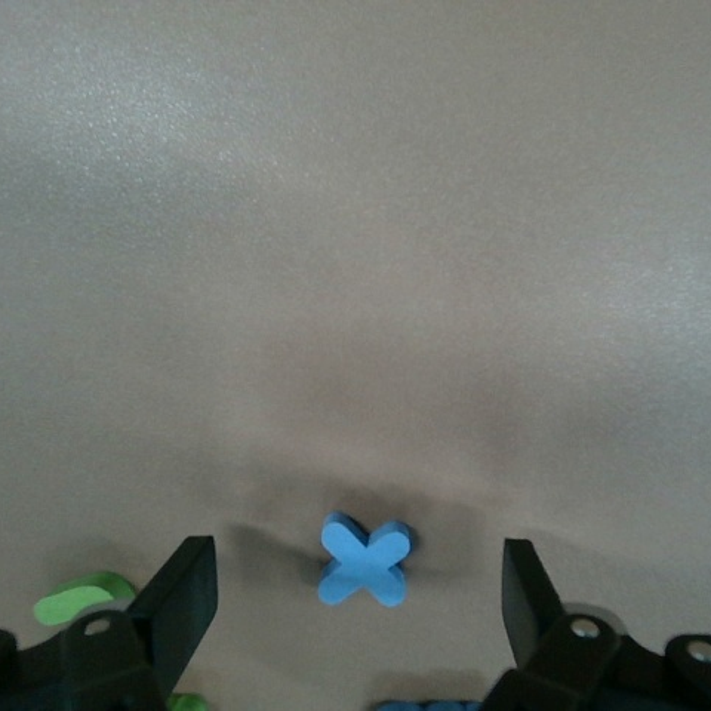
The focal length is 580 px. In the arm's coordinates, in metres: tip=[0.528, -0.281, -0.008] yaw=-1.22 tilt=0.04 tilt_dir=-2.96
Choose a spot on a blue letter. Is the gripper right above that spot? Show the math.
Blue letter: at (365, 562)
Where the gripper would land: (358, 578)
Offset right in the picture ~ 0.003 m
Offset up in the picture ~ 0.008 m
Picture right, in the arm's axes = (cos(yaw), sin(yaw)) = (cos(-1.22), sin(-1.22)) = (0.344, -0.939)
Picture up, in the arm's axes = (-sin(yaw), cos(yaw)) = (0.939, 0.344)
Move = offset right * picture right + offset up * picture up = 0.003 * (0.344, -0.939) + 0.008 * (0.939, 0.344) = (0.009, 0.000) m
Goal = tip + move = (0.528, -0.281) + (0.009, 0.000) = (0.537, -0.281) m
Distance to move = sqrt(0.009**2 + 0.000**2) = 0.009 m
Lined up (within 0.02 m)? 0.009 < 0.02, so yes
